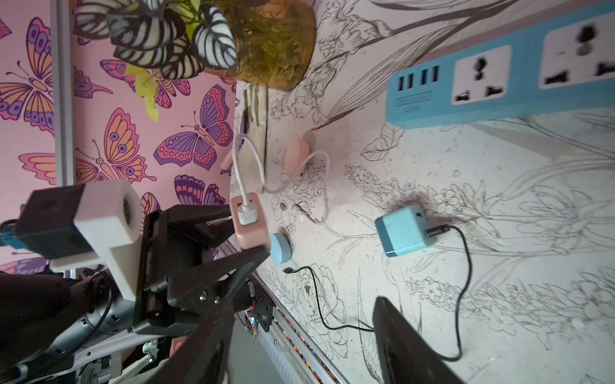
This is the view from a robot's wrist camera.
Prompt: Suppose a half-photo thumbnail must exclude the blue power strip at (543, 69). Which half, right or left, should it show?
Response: left

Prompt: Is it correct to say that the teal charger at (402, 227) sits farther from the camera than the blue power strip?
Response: yes

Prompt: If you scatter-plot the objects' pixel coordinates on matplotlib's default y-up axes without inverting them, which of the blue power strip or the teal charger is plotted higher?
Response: the teal charger

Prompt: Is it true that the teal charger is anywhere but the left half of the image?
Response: yes

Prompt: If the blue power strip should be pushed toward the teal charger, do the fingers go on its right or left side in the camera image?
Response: right

